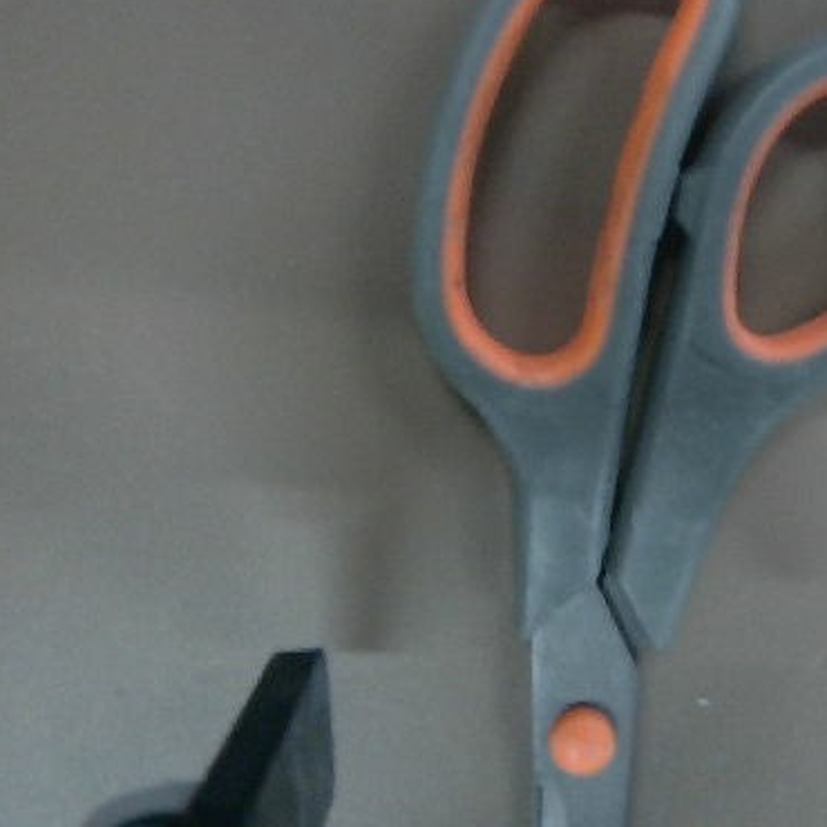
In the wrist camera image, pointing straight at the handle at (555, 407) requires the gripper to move up.
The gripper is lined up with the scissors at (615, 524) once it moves 0.3 cm left and 2.5 cm up.
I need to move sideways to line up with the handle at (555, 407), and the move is 1.1 cm left.
